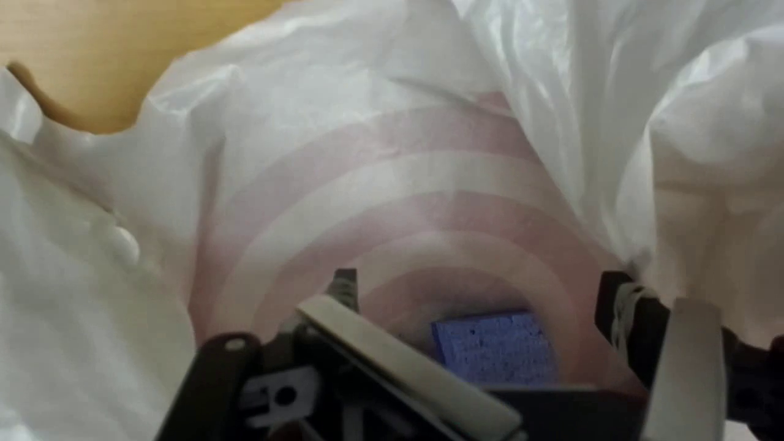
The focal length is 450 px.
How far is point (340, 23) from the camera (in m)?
0.19
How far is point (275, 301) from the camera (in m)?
0.24
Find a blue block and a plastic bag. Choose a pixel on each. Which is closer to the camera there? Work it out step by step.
Blue block: pixel (495, 349), depth ~ 23.8 cm
Plastic bag: pixel (392, 62), depth ~ 20.0 cm
Comparison: 20.0 < 23.8
Closer to the camera: plastic bag
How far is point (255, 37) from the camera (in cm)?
18.6
